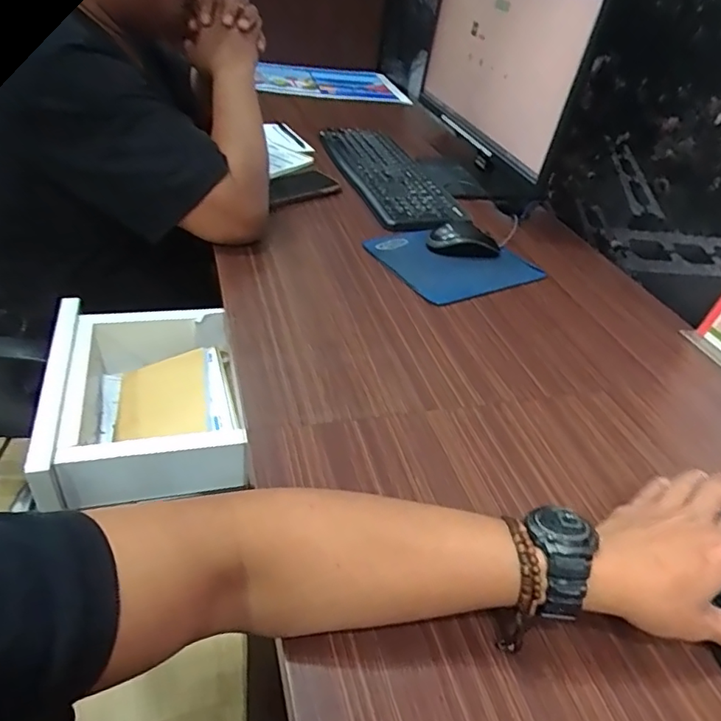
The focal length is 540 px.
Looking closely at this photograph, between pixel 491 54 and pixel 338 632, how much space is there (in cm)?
98.1

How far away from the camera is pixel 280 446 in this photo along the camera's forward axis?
477 mm

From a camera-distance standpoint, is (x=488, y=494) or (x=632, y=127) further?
(x=632, y=127)

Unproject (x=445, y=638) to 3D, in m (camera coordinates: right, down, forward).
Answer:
(0.056, 0.184, 0.358)

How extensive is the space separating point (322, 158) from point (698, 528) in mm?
880

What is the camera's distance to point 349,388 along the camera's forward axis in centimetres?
53.1

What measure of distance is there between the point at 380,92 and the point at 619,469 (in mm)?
1439

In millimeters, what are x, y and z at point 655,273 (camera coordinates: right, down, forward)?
(442, -130, 810)

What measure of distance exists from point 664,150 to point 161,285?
0.803m

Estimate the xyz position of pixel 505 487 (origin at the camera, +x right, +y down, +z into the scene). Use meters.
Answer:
(0.134, 0.117, 0.500)

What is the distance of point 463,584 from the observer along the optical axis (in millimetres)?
326

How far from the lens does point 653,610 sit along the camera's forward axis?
331 mm

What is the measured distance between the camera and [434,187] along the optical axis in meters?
0.935

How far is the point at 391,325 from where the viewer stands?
62.6cm

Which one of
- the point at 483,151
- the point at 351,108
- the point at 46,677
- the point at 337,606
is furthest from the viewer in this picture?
the point at 351,108

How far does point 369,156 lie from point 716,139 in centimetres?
55.6

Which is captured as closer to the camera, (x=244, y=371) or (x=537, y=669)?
(x=537, y=669)

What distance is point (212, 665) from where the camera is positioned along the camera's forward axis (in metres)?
1.019

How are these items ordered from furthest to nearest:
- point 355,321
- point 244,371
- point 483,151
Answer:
1. point 483,151
2. point 355,321
3. point 244,371

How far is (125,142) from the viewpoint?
679 mm

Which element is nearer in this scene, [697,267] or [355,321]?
[355,321]

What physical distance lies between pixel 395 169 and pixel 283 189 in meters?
0.220

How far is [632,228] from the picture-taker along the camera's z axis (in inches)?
33.89
